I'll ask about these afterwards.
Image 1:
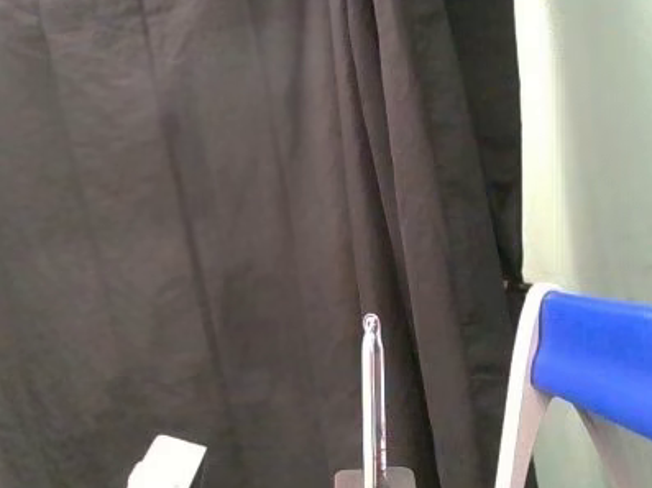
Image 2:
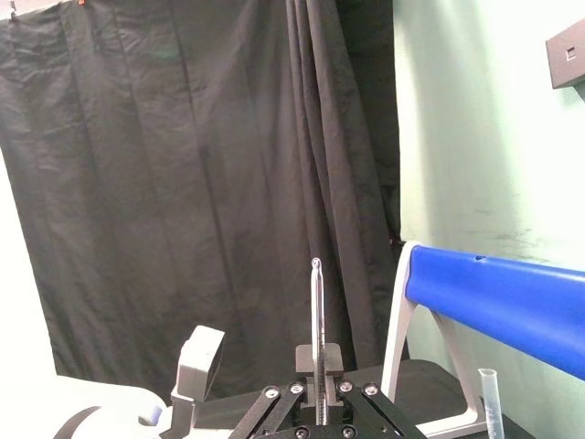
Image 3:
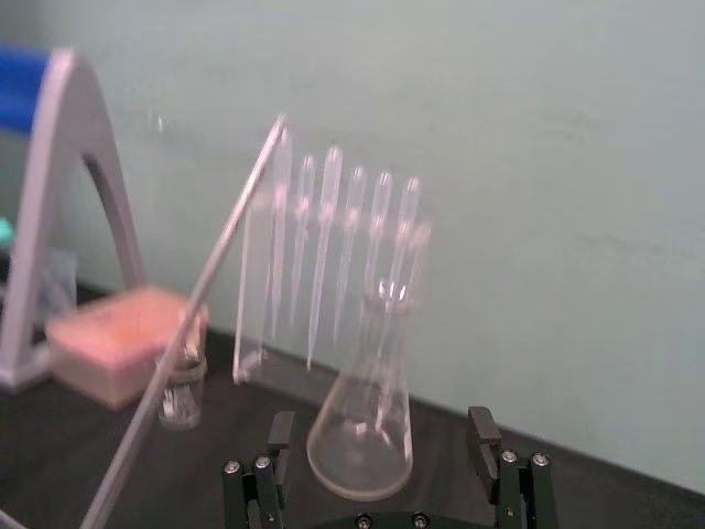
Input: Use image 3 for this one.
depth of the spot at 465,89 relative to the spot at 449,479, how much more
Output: The spot at 465,89 is farther by 24.1cm.
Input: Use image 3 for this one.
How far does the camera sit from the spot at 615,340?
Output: Its depth is about 60.2cm.
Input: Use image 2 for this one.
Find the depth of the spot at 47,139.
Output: Somewhere near 122.3cm.
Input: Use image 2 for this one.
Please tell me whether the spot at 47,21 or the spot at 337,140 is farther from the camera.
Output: The spot at 47,21, I'd say.
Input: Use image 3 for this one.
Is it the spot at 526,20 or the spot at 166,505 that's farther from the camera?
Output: That's the spot at 526,20.
